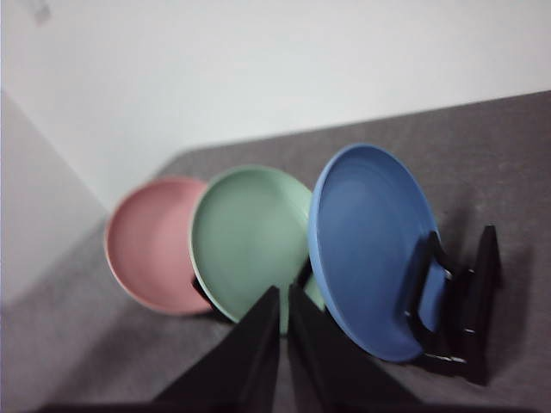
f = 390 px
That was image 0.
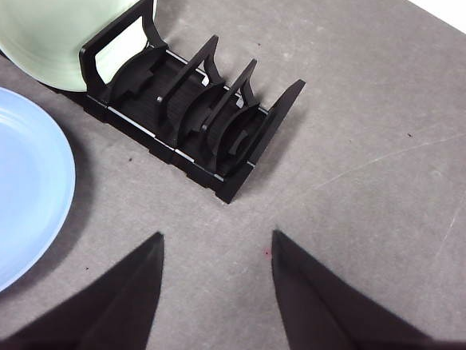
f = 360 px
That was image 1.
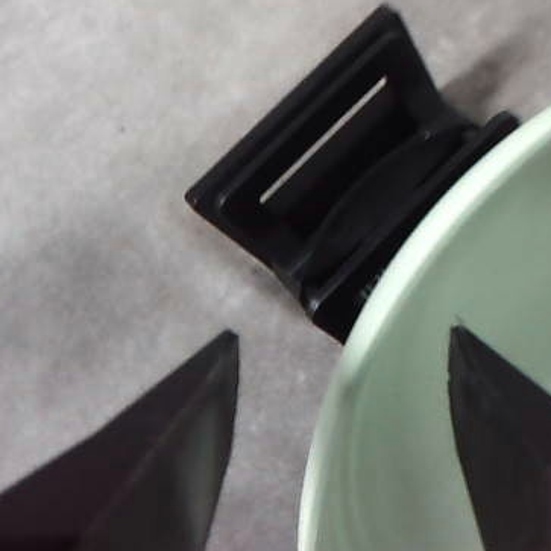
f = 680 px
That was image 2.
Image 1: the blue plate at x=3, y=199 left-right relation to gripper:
left
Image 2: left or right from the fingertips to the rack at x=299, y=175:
left
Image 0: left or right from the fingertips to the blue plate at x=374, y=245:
right
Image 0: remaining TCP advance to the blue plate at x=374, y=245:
0.24 meters
